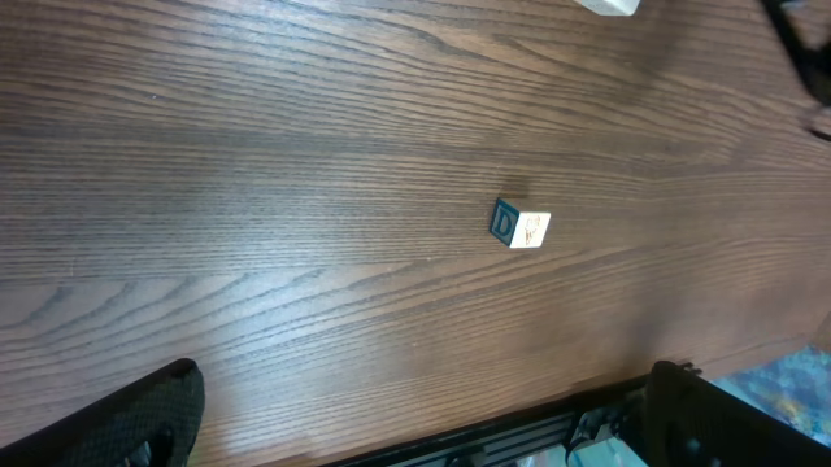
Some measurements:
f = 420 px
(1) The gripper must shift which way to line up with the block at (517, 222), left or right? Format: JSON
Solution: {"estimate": "right"}
